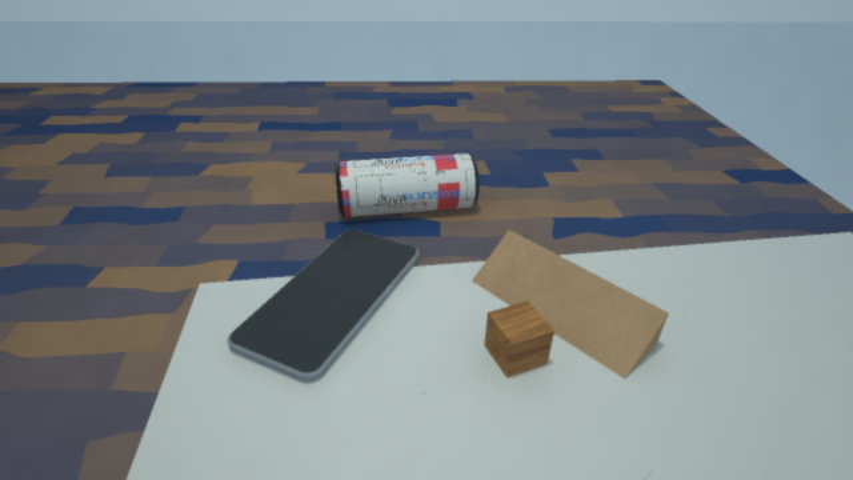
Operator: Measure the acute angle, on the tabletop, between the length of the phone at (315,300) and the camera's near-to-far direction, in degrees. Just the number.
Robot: 25
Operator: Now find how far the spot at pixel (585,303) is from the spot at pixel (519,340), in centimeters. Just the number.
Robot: 7.6
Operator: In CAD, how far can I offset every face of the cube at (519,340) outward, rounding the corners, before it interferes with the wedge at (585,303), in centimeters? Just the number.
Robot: 1.6
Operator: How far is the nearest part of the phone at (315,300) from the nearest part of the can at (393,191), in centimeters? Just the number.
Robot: 2.0
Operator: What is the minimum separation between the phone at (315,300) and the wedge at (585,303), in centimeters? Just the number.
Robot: 5.1
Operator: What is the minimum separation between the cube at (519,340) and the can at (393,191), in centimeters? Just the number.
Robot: 15.9
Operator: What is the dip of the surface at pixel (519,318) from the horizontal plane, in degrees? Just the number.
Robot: 0
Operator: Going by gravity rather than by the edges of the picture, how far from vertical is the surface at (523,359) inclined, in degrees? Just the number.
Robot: 0
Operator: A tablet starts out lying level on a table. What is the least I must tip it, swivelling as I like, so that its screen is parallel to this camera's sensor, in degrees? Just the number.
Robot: 56
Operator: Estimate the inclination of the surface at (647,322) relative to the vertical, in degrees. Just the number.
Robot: 54
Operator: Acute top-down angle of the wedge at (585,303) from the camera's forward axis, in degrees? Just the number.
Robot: 43
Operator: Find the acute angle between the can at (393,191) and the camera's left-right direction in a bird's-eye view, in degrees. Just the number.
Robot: 9
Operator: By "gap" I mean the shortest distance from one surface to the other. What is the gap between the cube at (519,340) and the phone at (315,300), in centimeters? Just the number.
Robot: 8.4
